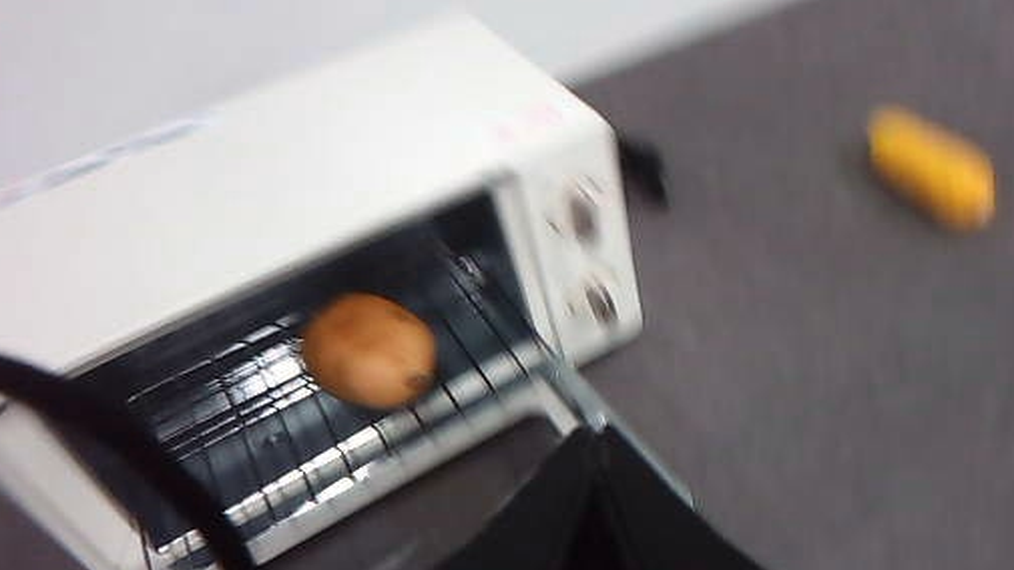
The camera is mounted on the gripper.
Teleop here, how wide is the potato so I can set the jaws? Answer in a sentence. It measures about 7.5 centimetres.
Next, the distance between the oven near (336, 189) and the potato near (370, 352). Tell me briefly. 9.4 centimetres or so.
